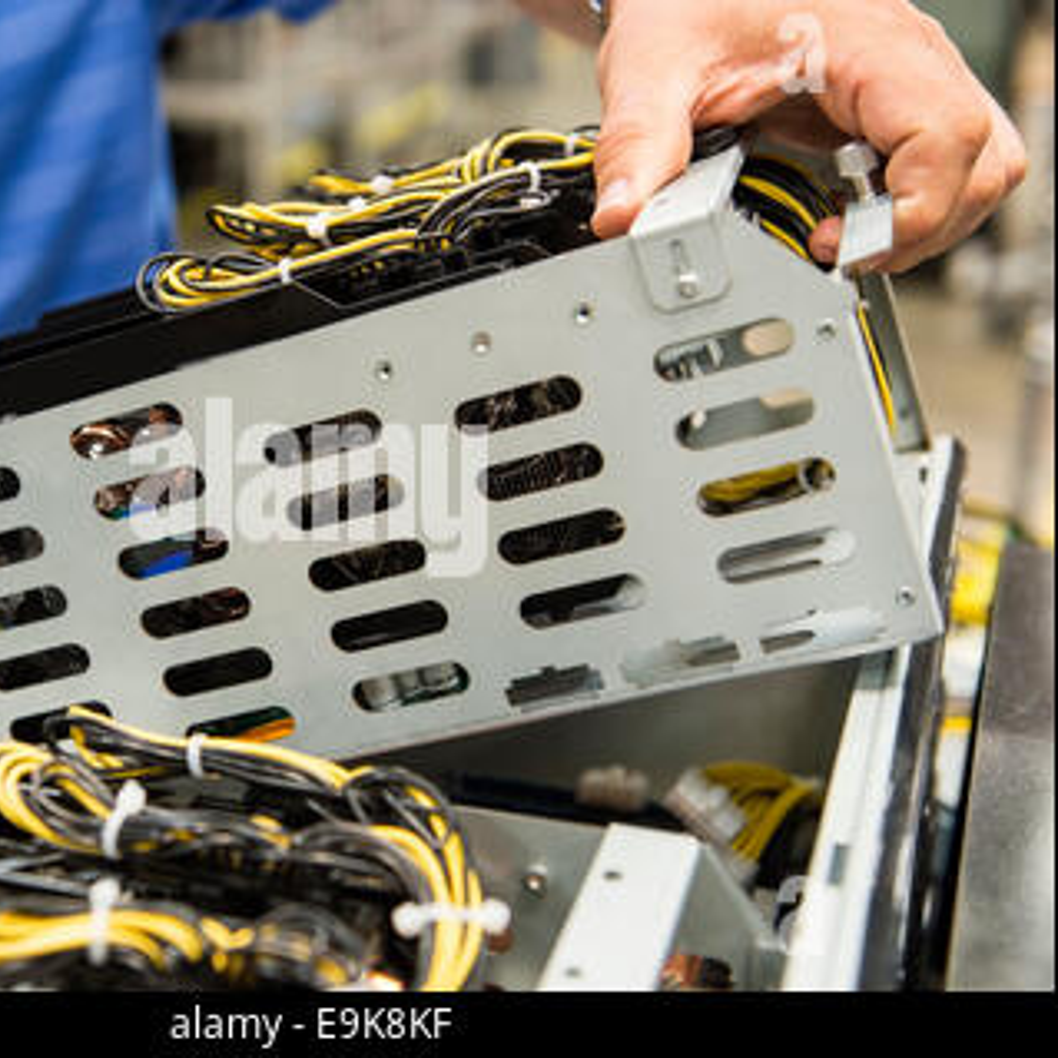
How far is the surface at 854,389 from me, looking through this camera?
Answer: 60.0 centimetres
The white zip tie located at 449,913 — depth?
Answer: 56.2 centimetres
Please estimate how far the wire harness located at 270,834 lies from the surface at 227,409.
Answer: 12.5 centimetres
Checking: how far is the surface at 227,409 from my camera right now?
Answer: 63.5 centimetres
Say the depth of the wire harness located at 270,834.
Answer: 58.6 centimetres
